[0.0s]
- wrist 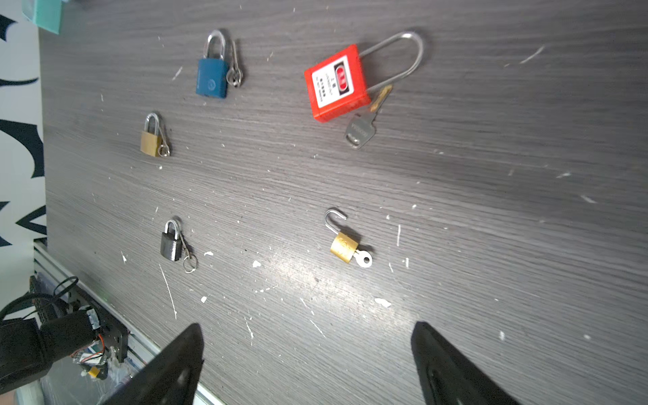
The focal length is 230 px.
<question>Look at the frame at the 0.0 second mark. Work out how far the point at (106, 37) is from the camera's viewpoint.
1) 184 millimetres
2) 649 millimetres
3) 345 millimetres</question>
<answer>3)</answer>
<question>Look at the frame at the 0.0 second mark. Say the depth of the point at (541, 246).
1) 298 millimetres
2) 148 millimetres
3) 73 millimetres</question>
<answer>2)</answer>
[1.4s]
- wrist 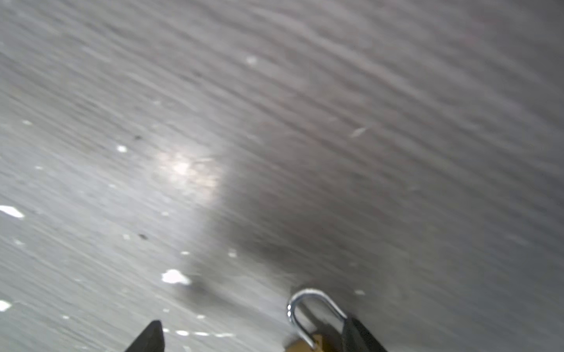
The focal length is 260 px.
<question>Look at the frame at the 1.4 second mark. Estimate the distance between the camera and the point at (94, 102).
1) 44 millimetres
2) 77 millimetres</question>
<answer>2)</answer>
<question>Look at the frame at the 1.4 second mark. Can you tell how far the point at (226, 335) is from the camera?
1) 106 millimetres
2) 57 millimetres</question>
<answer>1)</answer>
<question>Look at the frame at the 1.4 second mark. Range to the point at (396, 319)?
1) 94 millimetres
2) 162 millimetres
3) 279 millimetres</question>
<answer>1)</answer>
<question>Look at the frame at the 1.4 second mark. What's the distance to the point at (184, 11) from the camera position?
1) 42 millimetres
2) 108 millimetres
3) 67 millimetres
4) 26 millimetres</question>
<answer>3)</answer>
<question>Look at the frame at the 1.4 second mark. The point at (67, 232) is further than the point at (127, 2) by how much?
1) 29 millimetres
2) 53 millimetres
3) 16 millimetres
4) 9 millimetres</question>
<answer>1)</answer>
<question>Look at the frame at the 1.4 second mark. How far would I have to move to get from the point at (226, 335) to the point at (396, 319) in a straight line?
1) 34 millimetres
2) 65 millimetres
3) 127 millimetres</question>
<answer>2)</answer>
